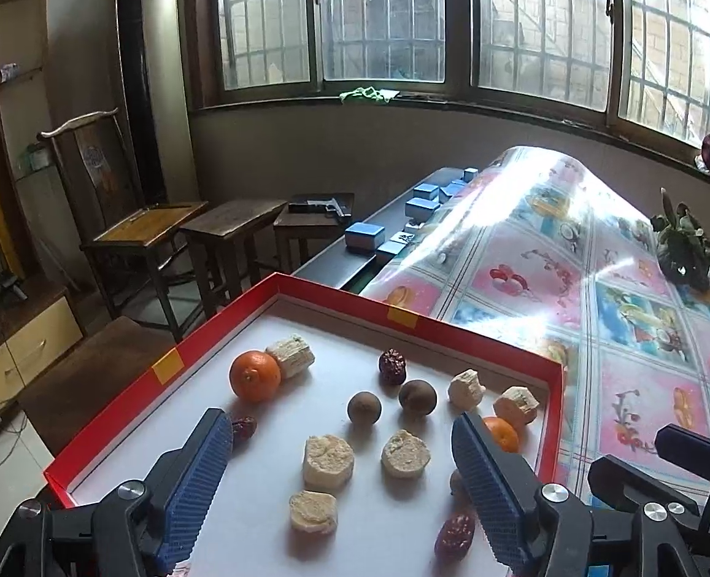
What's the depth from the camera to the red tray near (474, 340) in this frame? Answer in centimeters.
about 27.9 centimeters
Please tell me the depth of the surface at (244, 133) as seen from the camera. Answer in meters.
about 1.665 meters
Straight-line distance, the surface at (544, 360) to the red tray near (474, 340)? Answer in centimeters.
about 5.7 centimeters
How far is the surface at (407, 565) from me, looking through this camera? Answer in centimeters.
about 15.3 centimeters
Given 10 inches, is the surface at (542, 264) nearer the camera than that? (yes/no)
no
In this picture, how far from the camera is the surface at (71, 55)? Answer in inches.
about 43.9 inches
